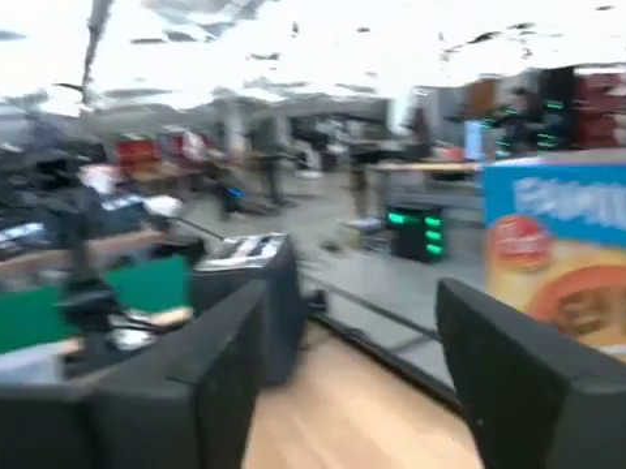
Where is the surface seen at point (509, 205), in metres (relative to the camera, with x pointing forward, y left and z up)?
(0.220, -0.102, 0.015)

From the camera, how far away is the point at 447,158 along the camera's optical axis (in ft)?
12.079

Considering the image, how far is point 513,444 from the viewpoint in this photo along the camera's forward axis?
7.4cm

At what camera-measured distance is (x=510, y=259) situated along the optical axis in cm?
22.6

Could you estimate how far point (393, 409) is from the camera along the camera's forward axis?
20.68 inches

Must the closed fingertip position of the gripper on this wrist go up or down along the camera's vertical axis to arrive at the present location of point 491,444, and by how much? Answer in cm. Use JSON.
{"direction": "down", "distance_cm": 2.2}

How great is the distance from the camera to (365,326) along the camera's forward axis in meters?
2.665

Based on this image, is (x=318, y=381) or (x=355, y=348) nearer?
(x=318, y=381)

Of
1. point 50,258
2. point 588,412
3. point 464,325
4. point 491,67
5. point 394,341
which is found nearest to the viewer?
point 588,412

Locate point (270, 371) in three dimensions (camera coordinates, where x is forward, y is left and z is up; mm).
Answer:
(581, 59, -190)

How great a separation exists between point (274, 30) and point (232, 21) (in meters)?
0.511

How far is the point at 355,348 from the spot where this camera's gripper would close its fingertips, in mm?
603

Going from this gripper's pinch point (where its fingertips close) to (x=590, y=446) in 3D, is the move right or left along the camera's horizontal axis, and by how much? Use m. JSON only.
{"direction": "right", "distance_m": 0.028}

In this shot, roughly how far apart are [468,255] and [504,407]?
3.913 metres

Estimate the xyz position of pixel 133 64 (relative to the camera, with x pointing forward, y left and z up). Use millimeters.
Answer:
(4909, 2110, 2002)

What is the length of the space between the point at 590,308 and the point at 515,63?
4.557 metres

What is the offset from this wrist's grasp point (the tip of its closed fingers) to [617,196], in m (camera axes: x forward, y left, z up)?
(0.062, -0.115, 0.034)

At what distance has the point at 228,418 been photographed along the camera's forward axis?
7.2 centimetres

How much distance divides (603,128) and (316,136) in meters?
3.049

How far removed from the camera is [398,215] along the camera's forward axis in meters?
3.877

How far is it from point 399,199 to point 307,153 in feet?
6.199

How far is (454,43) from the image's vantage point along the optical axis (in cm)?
430.0

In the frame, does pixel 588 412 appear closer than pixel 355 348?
Yes

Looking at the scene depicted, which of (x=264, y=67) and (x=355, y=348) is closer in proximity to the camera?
(x=355, y=348)

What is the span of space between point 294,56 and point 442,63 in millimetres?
1790

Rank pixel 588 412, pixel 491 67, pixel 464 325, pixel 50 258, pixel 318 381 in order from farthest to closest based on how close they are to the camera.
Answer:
pixel 491 67 > pixel 50 258 > pixel 318 381 > pixel 464 325 > pixel 588 412

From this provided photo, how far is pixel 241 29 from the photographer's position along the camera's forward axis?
510.3 cm
